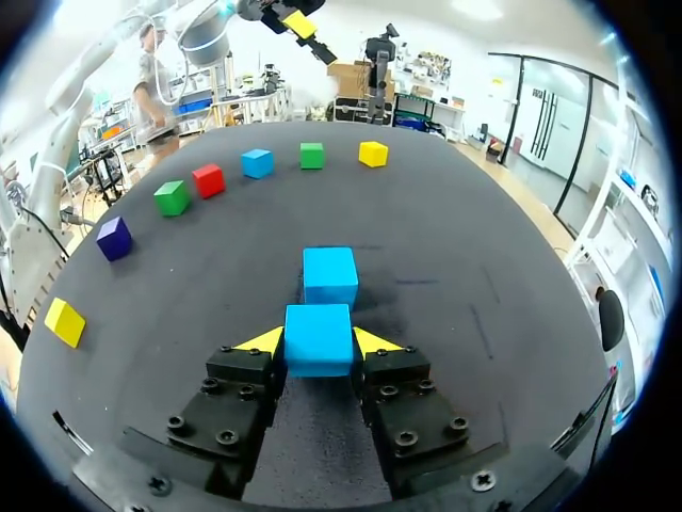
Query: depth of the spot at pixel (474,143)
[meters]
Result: 3.41 meters
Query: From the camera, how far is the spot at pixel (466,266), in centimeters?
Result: 17 centimeters
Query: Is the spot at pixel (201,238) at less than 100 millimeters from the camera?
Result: Nope
